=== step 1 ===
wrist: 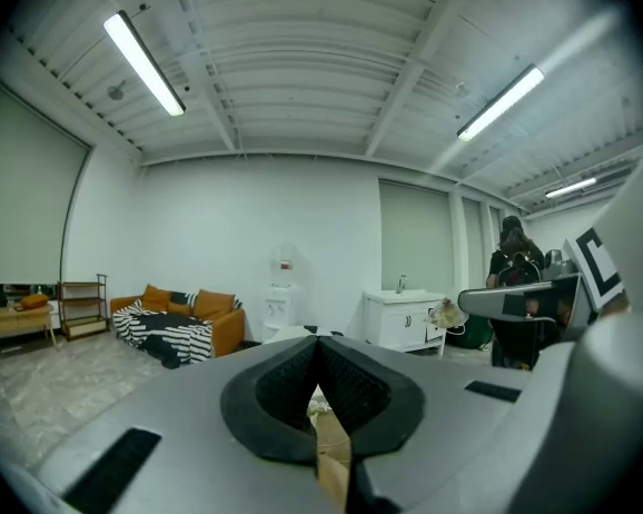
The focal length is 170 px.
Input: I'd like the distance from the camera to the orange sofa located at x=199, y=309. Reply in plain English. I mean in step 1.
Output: Roughly 5.6 feet.
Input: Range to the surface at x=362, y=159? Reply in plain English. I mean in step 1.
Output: Roughly 7.2 feet.
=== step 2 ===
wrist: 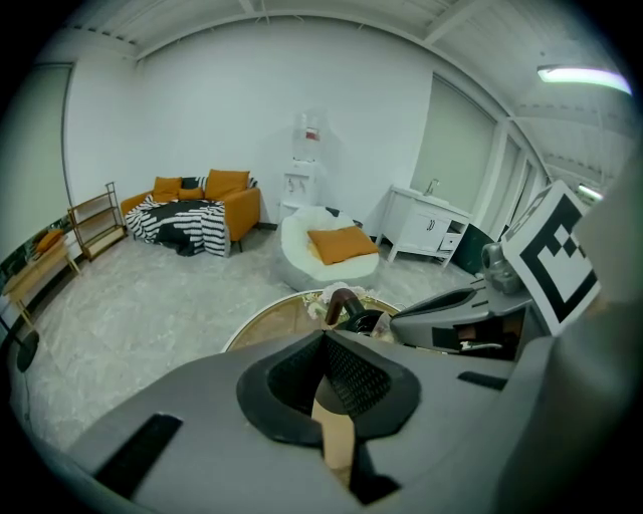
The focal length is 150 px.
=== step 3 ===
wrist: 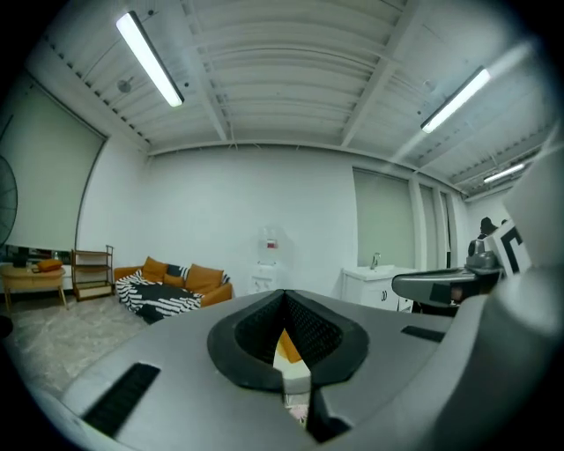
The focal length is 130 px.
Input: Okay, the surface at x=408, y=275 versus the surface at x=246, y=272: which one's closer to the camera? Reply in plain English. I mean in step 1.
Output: The surface at x=246, y=272.
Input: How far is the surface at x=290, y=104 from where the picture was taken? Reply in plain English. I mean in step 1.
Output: 4.8 feet.
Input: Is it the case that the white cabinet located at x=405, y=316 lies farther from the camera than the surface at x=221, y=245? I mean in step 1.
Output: no
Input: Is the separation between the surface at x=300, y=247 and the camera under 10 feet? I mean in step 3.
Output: yes
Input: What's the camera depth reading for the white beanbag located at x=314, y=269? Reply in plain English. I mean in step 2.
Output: I'd say 3.4 feet.
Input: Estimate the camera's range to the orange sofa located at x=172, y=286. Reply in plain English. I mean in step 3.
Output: About 4.6 feet.
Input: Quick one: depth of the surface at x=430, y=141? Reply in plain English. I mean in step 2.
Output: About 4.6 feet from the camera.
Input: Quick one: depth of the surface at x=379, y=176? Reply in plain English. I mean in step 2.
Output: Estimated at 5.1 feet.
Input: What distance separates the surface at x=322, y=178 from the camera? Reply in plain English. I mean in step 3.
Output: It's 6.4 feet away.
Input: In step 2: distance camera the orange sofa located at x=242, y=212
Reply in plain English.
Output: That's 4.2 feet.
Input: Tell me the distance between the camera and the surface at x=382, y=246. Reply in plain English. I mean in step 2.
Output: The surface at x=382, y=246 sits about 6.3 feet away.
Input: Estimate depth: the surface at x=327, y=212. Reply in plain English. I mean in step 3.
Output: 6.1 feet, roughly.
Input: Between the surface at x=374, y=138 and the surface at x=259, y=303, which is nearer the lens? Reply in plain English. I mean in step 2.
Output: The surface at x=259, y=303 is in front.
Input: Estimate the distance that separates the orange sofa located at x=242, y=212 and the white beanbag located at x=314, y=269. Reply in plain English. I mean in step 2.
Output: ~2.9 feet
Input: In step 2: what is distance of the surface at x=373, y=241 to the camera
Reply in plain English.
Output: The camera is 6.5 feet from the surface at x=373, y=241.
